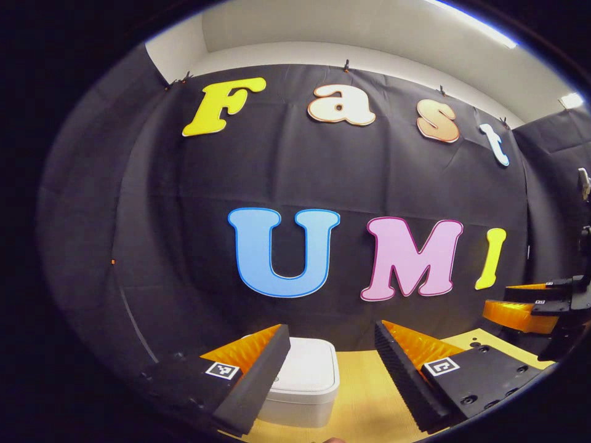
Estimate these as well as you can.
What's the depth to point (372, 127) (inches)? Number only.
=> 21.9
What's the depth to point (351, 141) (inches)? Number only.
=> 22.4
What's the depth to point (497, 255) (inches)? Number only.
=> 19.0
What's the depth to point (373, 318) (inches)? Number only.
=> 23.0
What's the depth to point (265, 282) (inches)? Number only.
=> 24.1
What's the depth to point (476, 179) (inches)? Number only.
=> 19.4
